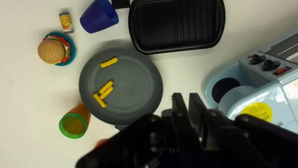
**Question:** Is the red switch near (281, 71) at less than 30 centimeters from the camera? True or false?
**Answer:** false

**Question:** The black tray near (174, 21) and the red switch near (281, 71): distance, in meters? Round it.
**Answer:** About 0.28 meters apart.

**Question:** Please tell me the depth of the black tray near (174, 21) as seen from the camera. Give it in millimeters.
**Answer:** Close to 526 millimeters.

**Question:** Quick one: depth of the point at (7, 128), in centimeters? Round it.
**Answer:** Looks like 67 centimeters.

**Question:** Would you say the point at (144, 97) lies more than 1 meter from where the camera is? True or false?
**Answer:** false

